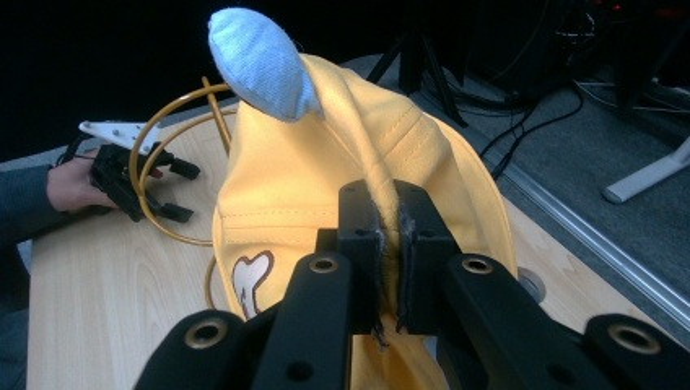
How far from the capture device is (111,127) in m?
0.403

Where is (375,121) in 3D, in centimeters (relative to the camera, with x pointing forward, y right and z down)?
(12.6, 1.1, -2.6)

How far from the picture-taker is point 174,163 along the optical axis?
520 millimetres

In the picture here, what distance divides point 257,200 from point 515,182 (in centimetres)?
135.7

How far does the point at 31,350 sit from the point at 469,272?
0.507 meters

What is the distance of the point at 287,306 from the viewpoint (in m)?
0.061

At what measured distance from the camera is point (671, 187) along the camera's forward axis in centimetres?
127.5

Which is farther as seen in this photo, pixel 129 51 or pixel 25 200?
pixel 129 51

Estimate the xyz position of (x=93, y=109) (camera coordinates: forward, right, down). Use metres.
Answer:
(1.281, -0.916, -0.310)

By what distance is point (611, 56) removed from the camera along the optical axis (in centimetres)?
172.1

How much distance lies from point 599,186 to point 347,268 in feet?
5.056

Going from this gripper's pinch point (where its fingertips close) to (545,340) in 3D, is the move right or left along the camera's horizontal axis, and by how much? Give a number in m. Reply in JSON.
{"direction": "right", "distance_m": 0.021}

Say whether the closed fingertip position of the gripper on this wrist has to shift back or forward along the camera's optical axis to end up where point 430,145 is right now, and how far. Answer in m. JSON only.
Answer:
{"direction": "forward", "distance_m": 0.023}

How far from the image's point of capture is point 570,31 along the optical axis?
59.92 inches

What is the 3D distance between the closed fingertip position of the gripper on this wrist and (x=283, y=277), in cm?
3.7

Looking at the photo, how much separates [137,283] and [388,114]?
431 mm

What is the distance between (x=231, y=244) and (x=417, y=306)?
0.286 feet

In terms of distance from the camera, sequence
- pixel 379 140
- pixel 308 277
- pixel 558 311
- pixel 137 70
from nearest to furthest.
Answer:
1. pixel 308 277
2. pixel 379 140
3. pixel 558 311
4. pixel 137 70

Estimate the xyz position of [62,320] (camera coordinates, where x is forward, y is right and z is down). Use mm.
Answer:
(404, -324, 146)

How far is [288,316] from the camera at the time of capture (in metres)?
0.058

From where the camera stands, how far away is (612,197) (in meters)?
1.226

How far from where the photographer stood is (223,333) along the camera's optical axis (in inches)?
2.25

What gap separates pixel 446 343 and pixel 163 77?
1504 mm

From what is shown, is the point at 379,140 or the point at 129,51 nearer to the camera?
the point at 379,140

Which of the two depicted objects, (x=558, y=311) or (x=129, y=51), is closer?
(x=558, y=311)

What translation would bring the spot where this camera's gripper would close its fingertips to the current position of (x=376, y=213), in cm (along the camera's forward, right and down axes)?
(-1.9, 0.0, -0.2)

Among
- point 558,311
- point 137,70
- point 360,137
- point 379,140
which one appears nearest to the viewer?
point 360,137
